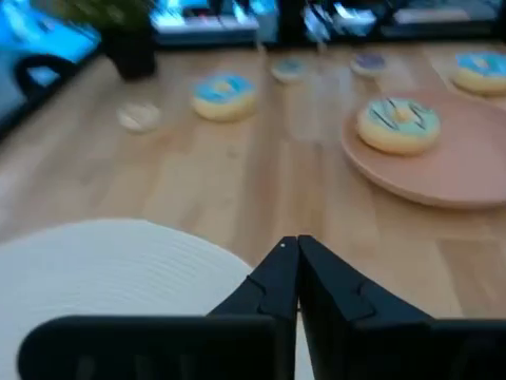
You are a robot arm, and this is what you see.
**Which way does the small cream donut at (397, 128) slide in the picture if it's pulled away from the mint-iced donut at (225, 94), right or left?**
Right.

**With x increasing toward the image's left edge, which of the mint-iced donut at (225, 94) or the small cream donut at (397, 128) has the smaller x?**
The small cream donut.

